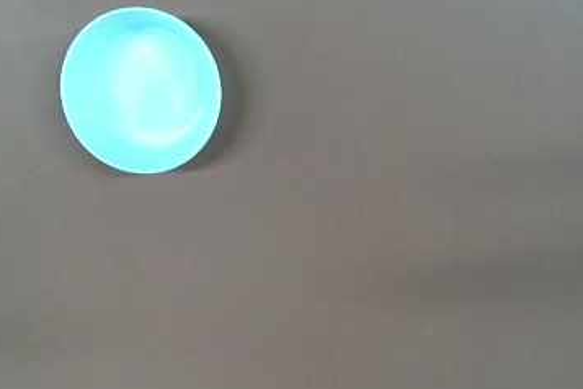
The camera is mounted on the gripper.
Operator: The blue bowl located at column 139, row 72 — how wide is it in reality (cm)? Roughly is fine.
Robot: 12 centimetres.
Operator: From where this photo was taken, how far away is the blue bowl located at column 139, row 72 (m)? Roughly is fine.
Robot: 0.50 metres.
